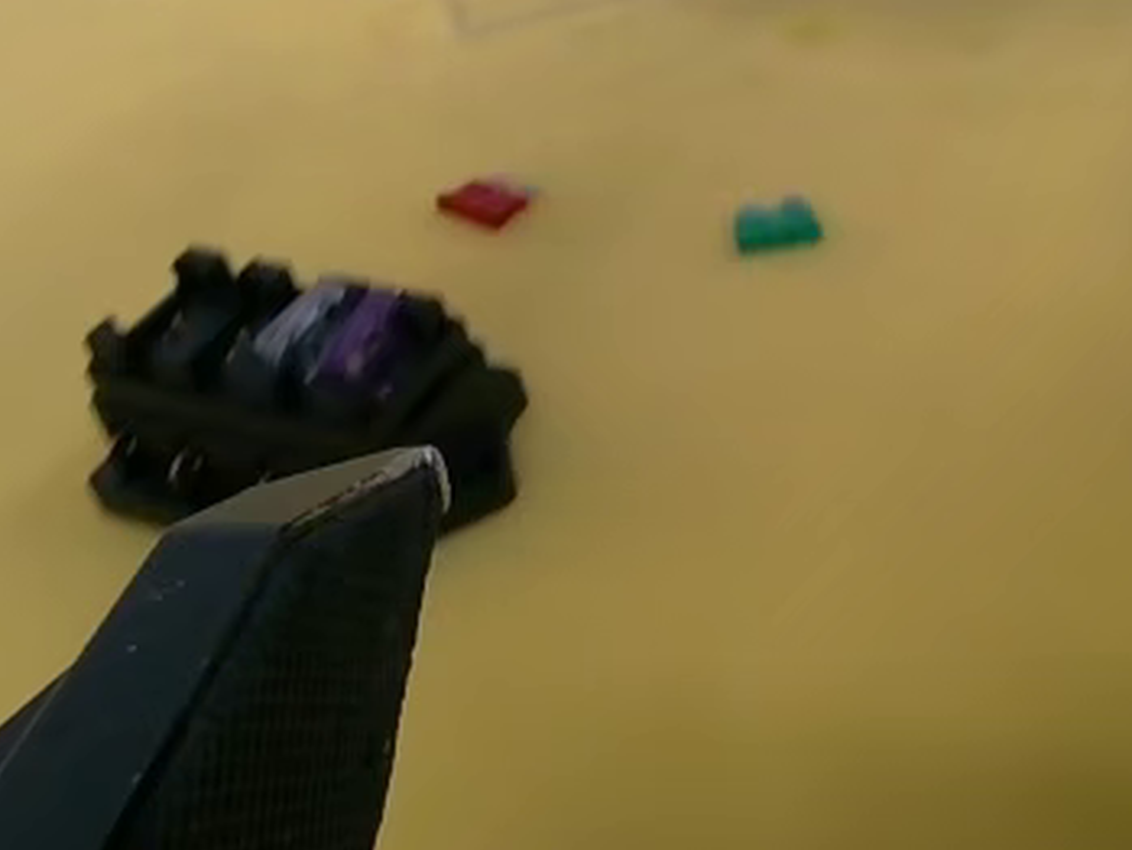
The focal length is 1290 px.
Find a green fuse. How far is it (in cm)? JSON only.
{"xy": [763, 228], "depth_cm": 27.6}
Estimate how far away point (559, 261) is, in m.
0.279
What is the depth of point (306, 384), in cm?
21.1
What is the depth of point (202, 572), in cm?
7.2
